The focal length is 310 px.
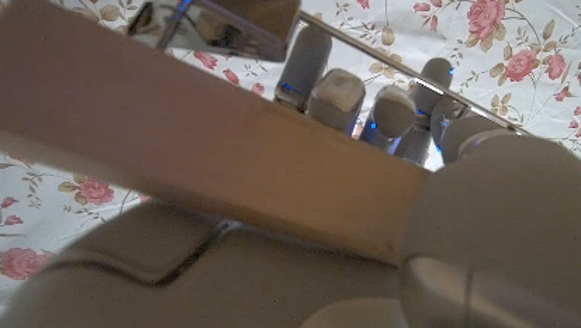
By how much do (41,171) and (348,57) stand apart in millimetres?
459

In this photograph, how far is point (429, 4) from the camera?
1.265 ft

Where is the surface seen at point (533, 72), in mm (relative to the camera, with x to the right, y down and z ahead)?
(387, -135, 436)

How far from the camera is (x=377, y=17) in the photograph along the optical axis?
1.297 feet

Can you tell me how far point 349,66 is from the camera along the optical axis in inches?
16.91

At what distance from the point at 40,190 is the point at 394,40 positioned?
552 millimetres

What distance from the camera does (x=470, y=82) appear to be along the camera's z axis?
443 mm

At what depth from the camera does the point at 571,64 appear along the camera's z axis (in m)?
0.430

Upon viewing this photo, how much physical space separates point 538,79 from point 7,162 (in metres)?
0.789

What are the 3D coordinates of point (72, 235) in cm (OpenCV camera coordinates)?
(-34.6, 10.9, 59.1)

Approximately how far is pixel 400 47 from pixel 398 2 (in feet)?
0.176

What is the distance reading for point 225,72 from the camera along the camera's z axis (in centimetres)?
43.7

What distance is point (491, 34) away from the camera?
40.4cm

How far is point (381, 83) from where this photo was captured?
44.4 cm

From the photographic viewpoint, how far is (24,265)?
62.4cm

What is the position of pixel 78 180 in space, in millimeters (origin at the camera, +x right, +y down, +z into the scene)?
(-304, 24, 532)
